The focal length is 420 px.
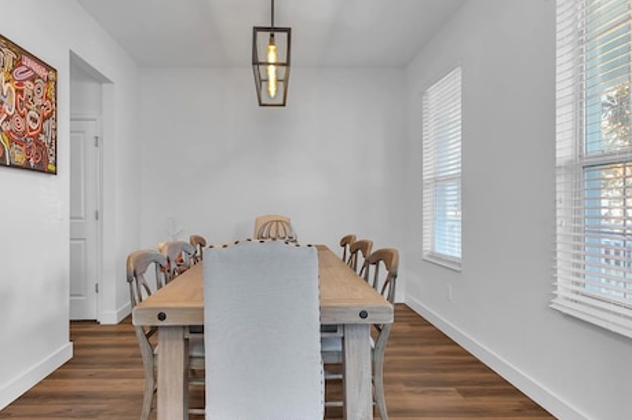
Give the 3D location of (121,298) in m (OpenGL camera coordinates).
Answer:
(-1.97, -0.89, -4.04)

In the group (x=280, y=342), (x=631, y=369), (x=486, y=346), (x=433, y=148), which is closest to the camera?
(x=280, y=342)

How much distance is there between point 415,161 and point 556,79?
234 cm

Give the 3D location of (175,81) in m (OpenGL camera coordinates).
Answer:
(-1.62, 1.47, -4.62)

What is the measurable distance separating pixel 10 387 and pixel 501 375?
3.04 metres

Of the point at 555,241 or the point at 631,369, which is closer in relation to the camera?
the point at 631,369

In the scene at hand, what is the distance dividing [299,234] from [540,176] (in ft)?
9.12

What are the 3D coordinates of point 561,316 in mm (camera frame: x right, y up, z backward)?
(1289, -562, -2341)

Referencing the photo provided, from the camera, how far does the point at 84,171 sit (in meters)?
3.89

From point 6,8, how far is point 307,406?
269 centimetres

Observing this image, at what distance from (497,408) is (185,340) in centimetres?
178

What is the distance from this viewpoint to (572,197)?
7.58 ft

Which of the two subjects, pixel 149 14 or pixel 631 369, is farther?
pixel 149 14

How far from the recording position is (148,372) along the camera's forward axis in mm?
1855

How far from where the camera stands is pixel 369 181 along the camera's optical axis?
488 centimetres

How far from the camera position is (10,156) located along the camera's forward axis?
2254mm

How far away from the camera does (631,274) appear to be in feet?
6.41

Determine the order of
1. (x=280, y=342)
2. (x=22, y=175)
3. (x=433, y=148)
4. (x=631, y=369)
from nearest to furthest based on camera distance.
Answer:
(x=280, y=342) < (x=631, y=369) < (x=22, y=175) < (x=433, y=148)

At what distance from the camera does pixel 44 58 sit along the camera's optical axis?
2.66 metres

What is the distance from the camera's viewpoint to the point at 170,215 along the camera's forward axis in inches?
182

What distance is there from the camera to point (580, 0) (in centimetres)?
224

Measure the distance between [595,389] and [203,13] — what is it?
139 inches

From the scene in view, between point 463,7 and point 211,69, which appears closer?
point 463,7
